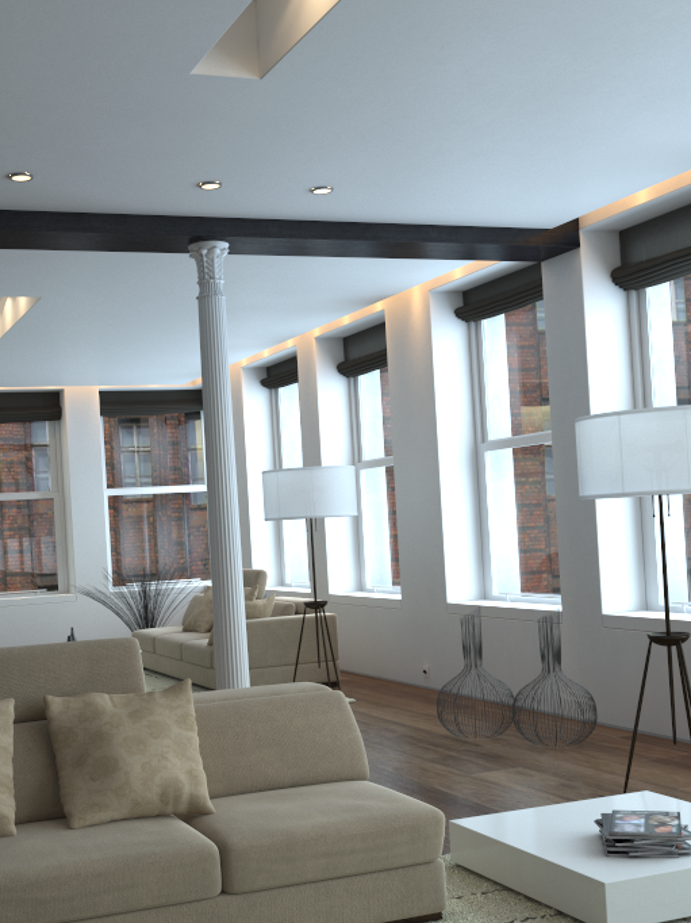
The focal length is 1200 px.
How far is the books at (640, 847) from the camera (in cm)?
400.3
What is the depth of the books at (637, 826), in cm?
399.7
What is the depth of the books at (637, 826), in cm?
400.3
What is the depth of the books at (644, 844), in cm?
400.3
